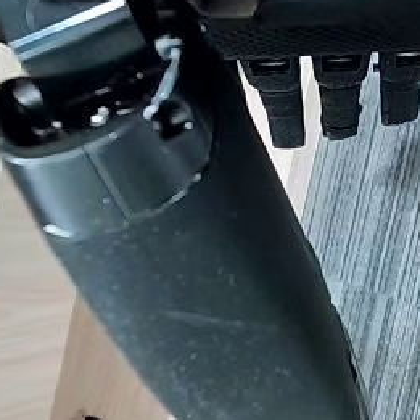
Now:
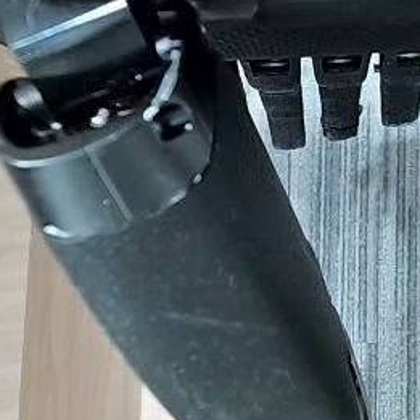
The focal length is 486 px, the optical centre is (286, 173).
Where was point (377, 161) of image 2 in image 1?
out of view
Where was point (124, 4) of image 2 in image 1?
on the gripper
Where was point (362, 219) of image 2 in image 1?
out of view
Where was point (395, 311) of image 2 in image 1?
out of view
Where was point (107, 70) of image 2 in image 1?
on the gripper
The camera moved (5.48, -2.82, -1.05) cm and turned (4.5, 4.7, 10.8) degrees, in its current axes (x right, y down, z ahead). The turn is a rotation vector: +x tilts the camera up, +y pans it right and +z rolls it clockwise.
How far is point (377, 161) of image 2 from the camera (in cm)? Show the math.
Same point in image 1: out of view, so can't triangulate
Depth ≈ 63.0 cm
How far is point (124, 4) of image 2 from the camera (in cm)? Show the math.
Same point in image 1: it moves with the camera, so can't triangulate
Depth ≈ 5.9 cm
